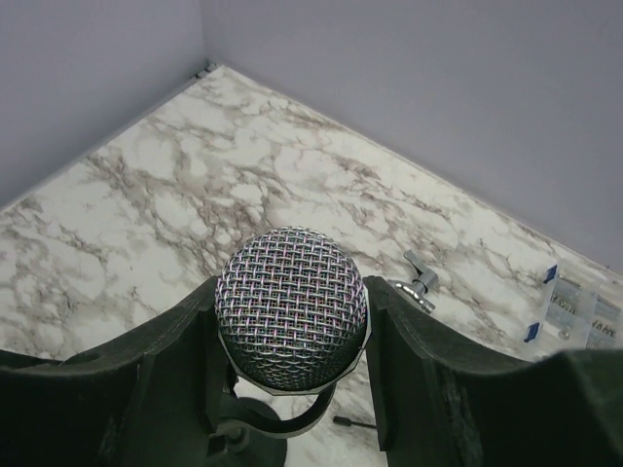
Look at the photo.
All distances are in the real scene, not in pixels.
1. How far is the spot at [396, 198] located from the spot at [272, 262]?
approximately 605 mm
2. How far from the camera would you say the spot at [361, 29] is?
approximately 622 mm
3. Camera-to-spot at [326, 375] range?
approximately 110 mm
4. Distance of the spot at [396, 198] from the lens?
approximately 692 mm
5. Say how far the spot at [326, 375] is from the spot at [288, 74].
approximately 757 mm
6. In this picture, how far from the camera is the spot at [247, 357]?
approximately 107 mm
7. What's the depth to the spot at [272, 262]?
approximately 113 mm
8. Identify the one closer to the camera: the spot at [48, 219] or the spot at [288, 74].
the spot at [48, 219]
